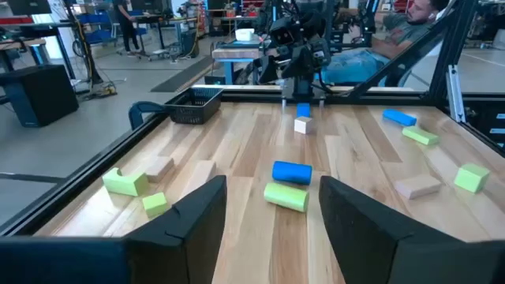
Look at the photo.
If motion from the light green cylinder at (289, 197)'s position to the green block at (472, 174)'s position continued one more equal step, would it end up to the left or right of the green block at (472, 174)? right
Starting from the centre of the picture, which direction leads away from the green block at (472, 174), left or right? left
